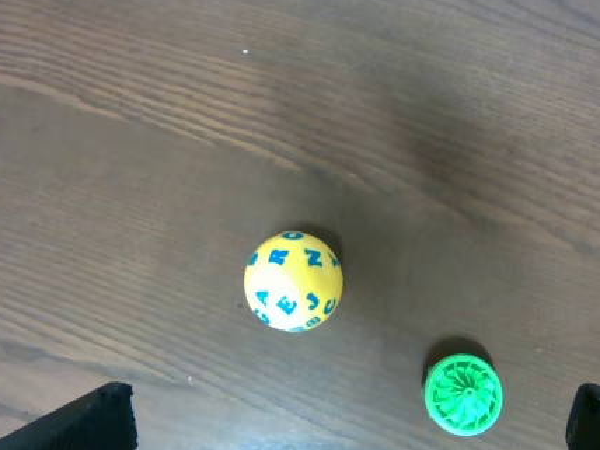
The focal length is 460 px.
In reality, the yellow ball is 6.2 centimetres wide.
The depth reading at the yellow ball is 28.1 centimetres.
